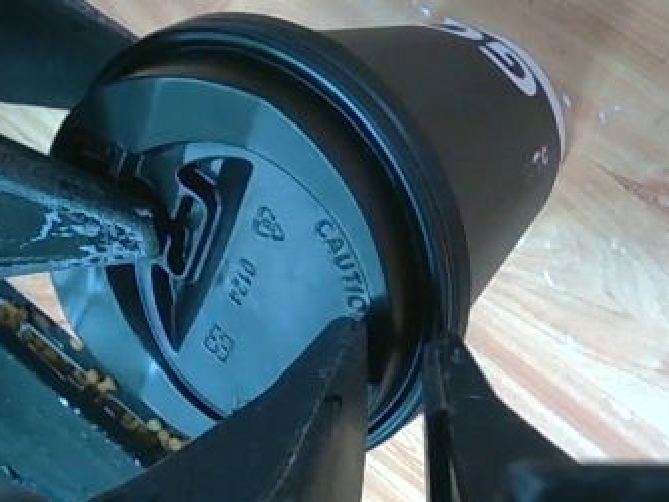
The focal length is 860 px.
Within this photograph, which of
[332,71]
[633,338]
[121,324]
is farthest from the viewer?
[633,338]

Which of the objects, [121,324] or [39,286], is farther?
[39,286]

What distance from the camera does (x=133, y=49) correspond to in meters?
0.161

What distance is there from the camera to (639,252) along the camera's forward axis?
238mm

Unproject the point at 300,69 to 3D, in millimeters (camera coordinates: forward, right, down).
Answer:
(144, -5, -30)

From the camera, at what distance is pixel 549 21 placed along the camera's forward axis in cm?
22.9

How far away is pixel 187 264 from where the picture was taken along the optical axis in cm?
16.9

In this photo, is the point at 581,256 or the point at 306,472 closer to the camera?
the point at 306,472

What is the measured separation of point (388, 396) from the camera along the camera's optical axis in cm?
15.1

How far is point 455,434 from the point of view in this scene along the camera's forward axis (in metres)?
0.093

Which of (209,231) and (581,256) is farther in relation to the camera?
(581,256)

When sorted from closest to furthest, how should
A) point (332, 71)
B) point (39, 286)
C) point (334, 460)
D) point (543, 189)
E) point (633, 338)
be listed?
point (334, 460), point (332, 71), point (543, 189), point (633, 338), point (39, 286)

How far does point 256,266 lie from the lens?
0.160 meters

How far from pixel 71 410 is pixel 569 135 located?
0.912 ft

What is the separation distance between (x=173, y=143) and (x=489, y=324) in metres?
0.147

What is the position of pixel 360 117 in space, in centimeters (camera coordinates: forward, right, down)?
(14.1, 0.5, -2.2)

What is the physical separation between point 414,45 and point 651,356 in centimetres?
12.2

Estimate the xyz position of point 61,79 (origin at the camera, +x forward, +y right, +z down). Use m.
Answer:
(0.190, -0.058, -0.037)

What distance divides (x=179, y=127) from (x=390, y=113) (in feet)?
0.122

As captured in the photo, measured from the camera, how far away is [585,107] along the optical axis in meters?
0.232

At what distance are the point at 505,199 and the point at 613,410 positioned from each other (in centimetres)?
11.5

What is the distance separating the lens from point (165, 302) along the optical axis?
0.177 m

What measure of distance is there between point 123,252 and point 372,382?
0.054 metres
